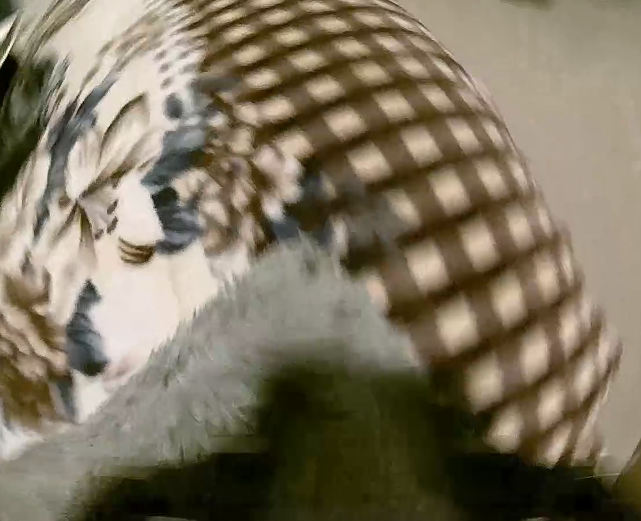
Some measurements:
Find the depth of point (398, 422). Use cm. About 9.7 centimeters.
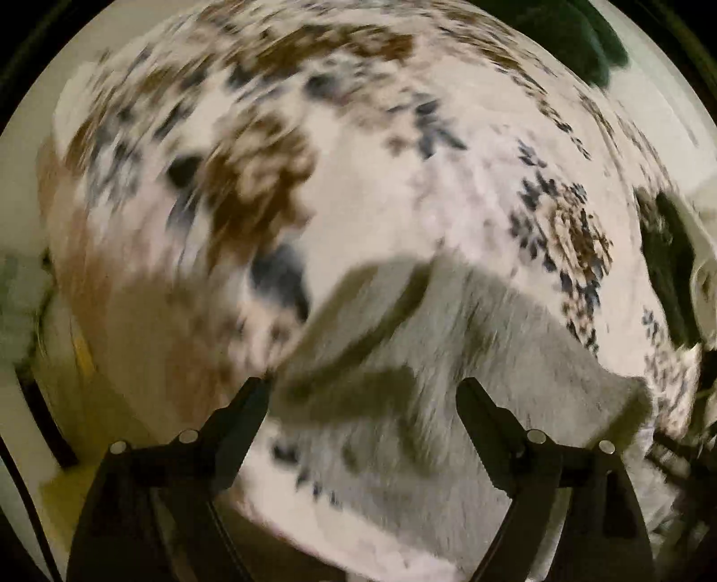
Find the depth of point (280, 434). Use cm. About 16.9 centimeters.
